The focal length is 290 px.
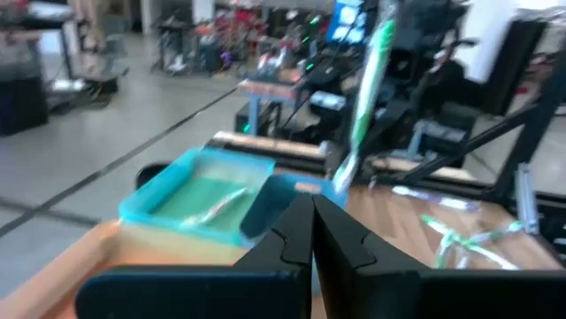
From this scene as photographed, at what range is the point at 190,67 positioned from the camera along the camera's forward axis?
5.782 m

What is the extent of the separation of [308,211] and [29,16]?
15.378 feet

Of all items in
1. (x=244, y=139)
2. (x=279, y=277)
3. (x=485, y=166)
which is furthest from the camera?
(x=485, y=166)

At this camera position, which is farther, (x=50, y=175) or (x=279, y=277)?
(x=50, y=175)

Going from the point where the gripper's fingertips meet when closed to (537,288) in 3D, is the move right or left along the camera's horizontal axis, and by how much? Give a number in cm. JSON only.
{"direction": "right", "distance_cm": 2.1}

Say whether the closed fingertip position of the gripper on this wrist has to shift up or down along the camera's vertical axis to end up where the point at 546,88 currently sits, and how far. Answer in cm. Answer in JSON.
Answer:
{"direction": "up", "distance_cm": 16.9}

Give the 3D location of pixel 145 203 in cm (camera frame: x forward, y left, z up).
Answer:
(46.7, 22.8, -6.8)

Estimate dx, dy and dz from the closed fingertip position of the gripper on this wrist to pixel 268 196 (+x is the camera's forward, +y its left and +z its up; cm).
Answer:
(41.8, 4.0, -4.4)

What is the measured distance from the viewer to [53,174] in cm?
217.6

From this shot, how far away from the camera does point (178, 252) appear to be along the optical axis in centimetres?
37.5

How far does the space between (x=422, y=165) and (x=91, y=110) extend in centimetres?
405.4

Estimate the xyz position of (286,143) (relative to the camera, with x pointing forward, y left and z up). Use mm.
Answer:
(881, -4, 55)

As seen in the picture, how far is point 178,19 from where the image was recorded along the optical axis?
5482 millimetres

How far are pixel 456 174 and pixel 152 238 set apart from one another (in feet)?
2.574

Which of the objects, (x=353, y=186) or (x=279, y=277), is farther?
(x=353, y=186)

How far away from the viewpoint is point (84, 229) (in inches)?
65.63

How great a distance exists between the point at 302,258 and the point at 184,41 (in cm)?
637.3

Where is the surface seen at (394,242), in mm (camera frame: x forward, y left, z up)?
(511, -197, -143)

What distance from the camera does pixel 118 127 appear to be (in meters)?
3.201

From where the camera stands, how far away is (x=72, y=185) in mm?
2059

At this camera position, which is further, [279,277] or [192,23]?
[192,23]

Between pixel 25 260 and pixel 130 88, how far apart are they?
12.988ft

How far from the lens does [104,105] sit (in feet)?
12.523

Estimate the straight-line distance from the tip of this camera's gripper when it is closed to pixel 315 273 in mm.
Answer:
285

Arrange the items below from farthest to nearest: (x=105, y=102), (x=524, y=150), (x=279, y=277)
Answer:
(x=105, y=102), (x=524, y=150), (x=279, y=277)

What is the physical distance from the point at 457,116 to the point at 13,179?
9.040 feet

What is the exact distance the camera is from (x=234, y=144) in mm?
800
